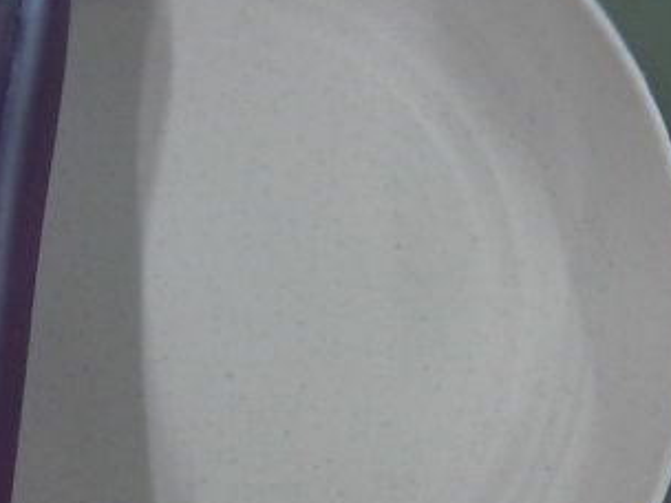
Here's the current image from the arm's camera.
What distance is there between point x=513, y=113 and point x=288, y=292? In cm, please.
7 centimetres
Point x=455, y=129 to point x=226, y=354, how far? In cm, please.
8 centimetres
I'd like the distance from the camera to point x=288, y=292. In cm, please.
26 centimetres
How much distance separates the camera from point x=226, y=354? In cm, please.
26 centimetres
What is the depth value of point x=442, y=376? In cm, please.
26 centimetres
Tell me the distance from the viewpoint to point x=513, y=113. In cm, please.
26 centimetres
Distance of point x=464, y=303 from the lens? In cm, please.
26 centimetres
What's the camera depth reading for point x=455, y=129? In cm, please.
26 centimetres
